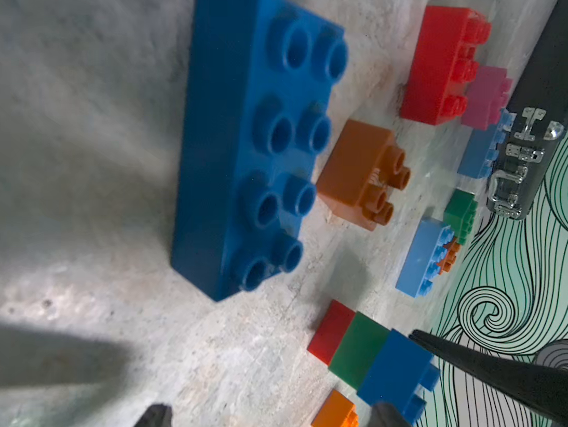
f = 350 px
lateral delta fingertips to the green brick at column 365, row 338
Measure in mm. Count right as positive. 48
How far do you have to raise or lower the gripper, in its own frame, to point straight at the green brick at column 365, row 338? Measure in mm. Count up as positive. -44
